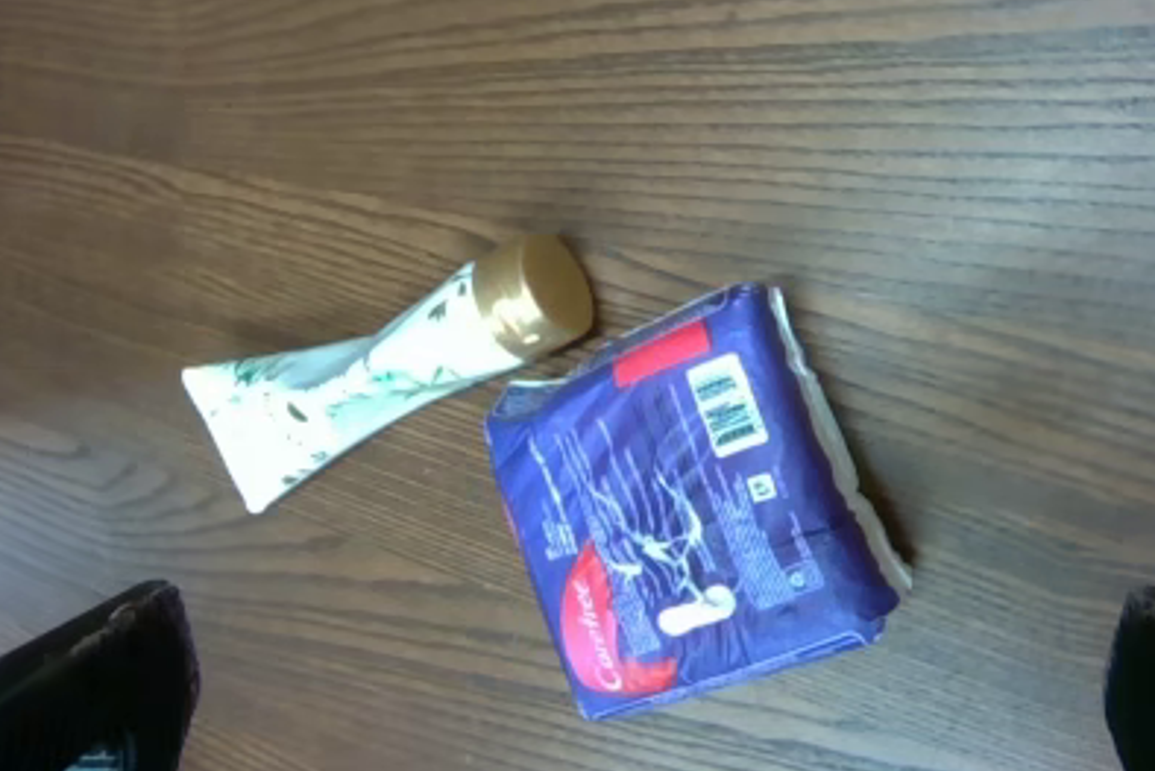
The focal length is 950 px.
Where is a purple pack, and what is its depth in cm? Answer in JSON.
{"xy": [716, 567], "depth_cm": 32.8}
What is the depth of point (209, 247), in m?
0.492
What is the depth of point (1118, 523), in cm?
33.4
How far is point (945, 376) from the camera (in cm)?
35.5
